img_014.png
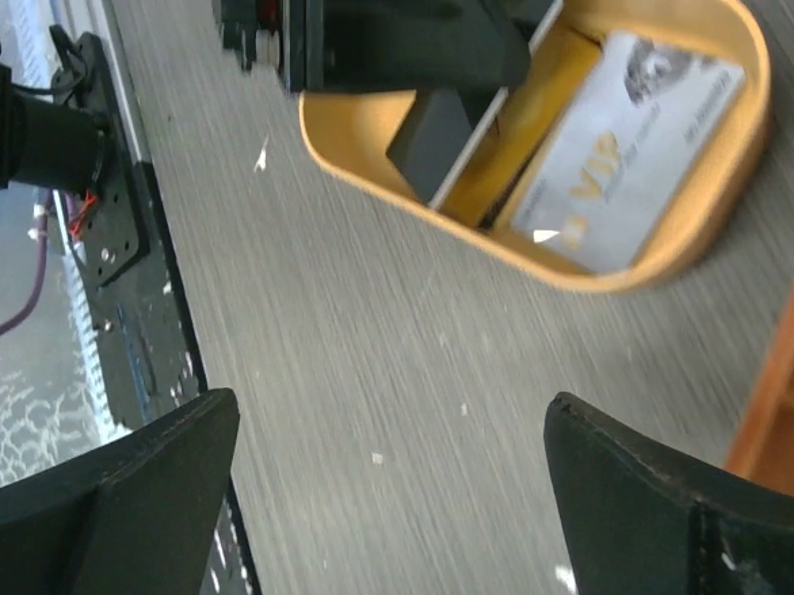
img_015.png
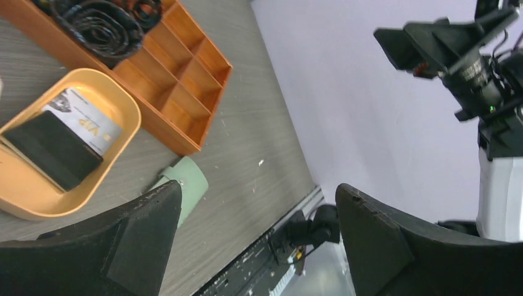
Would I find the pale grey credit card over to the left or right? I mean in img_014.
right
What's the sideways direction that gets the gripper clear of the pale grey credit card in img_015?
right
